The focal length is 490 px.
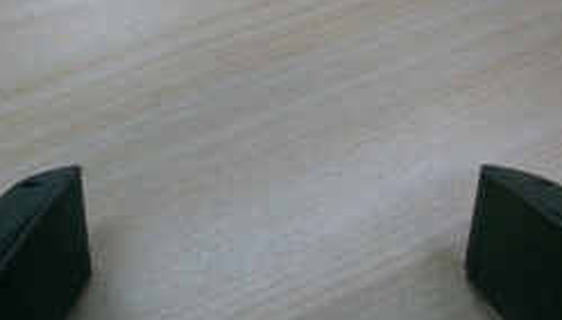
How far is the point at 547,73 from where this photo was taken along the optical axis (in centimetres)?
13.5

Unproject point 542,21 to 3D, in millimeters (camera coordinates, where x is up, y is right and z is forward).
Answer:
(39, 73, 144)

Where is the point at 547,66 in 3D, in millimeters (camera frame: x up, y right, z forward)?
(25, 70, 136)

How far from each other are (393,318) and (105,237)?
0.06m

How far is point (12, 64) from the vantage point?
4.85 inches

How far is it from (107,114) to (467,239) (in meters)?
0.09

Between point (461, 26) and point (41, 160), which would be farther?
point (461, 26)

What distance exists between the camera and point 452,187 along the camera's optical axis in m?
0.12

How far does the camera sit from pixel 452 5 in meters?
0.14

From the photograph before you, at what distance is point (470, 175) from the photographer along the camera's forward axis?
118mm

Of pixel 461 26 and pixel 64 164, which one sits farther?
pixel 461 26

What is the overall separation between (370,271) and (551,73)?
7.6 cm

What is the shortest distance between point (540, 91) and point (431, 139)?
0.03m

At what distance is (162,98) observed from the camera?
12.2 centimetres

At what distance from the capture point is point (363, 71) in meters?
0.13

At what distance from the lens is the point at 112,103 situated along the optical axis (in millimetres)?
120

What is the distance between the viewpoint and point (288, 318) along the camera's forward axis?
0.323 ft

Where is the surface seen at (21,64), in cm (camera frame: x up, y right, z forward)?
(2.5, -6.8, 12.3)

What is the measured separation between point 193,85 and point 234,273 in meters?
0.05
